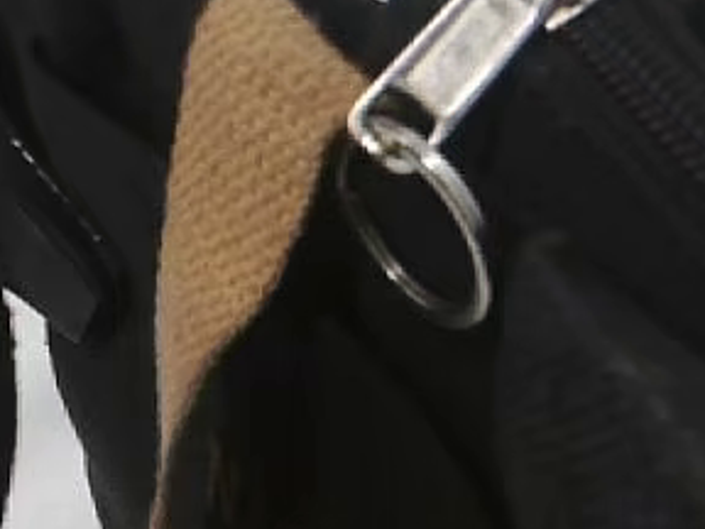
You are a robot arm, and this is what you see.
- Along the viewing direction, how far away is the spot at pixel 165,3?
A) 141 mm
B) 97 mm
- A)
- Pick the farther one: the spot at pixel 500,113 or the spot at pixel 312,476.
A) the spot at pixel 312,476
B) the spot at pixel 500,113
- A)
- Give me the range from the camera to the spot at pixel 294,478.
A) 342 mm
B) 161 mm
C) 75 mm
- B)
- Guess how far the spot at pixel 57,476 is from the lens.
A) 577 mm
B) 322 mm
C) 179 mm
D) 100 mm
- B)
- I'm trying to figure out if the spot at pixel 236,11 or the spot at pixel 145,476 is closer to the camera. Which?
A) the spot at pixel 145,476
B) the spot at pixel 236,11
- B)
